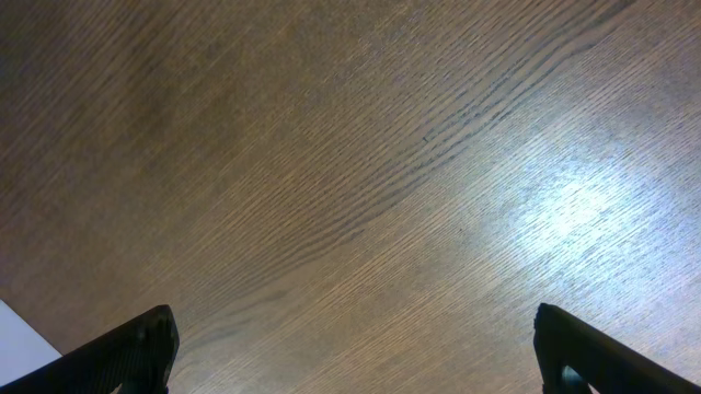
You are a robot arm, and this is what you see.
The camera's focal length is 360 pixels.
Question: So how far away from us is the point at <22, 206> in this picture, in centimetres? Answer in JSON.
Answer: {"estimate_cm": 25.0}

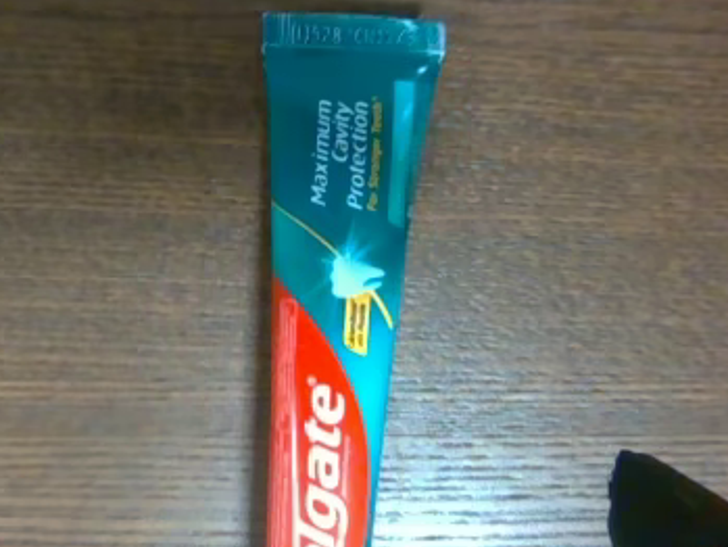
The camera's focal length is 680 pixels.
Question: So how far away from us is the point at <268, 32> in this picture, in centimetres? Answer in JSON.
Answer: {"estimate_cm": 12.9}

